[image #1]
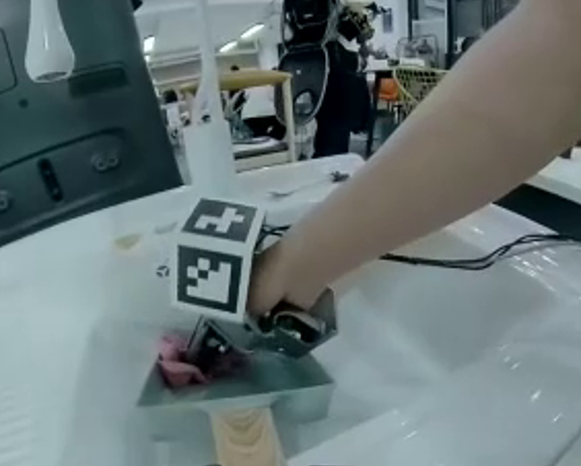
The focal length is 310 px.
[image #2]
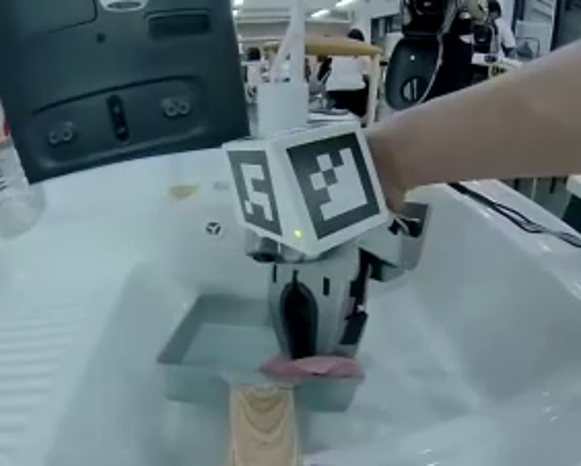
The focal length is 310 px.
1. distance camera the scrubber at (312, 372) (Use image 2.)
approximately 0.203 m
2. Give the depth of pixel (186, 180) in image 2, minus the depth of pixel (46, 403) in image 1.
0.216 m
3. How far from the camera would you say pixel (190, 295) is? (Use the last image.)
approximately 0.380 m
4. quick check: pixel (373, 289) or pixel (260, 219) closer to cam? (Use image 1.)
pixel (260, 219)
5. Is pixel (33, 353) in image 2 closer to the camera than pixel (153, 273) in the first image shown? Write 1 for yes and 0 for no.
1
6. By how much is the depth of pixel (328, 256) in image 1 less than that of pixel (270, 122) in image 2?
0.116 m
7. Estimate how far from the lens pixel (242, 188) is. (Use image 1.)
approximately 0.453 m
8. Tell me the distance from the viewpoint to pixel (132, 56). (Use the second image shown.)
approximately 0.552 m
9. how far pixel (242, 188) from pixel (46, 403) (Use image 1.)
approximately 0.357 m
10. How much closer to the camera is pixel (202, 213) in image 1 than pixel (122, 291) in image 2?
0.040 m
